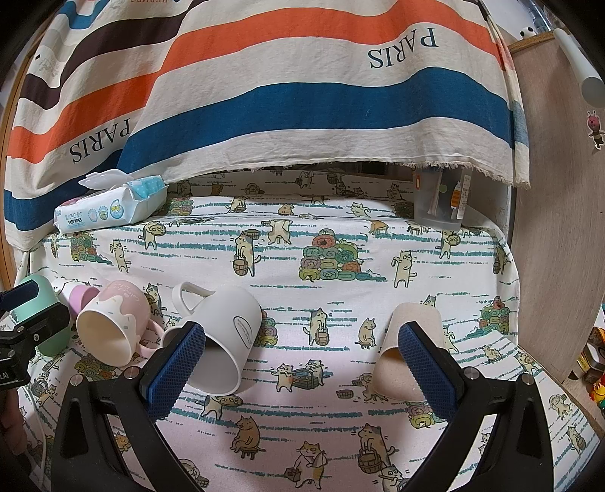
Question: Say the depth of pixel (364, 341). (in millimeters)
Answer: About 286 millimeters.

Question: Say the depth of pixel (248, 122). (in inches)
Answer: Pixel (248, 122) sits about 10.2 inches away.

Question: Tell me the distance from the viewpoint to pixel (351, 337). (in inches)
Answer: Roughly 11.3 inches from the viewpoint.

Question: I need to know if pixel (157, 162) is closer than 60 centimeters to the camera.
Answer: yes

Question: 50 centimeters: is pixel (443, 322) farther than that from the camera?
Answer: no

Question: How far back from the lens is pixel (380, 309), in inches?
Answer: Roughly 11.4 inches from the viewpoint.

